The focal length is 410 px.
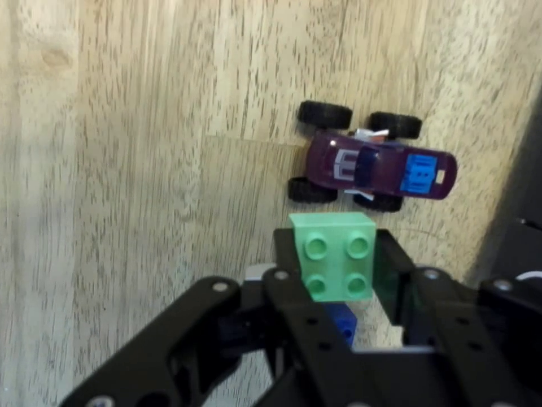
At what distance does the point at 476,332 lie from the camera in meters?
0.09

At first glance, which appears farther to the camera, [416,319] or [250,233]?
[250,233]

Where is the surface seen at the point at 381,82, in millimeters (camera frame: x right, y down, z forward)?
(62, -68, 236)

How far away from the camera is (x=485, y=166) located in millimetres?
264

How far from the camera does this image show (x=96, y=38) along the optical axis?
200 millimetres

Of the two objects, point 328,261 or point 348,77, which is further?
point 348,77

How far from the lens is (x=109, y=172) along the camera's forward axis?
8.58 inches

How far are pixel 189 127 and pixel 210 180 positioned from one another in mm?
31

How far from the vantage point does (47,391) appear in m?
0.24

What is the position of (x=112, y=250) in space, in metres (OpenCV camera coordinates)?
(-0.089, 0.026, 0.230)

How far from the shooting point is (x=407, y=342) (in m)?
0.13

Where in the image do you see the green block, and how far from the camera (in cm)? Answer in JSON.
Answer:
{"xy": [336, 264], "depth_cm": 15.7}

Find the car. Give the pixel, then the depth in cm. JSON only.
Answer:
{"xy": [382, 167], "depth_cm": 19.9}

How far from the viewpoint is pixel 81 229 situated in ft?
0.73

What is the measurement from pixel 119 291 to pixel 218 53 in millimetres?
144

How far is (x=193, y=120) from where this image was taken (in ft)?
0.72

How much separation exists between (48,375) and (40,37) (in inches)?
7.42

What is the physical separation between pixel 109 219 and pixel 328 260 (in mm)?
130

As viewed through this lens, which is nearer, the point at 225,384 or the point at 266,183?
the point at 266,183
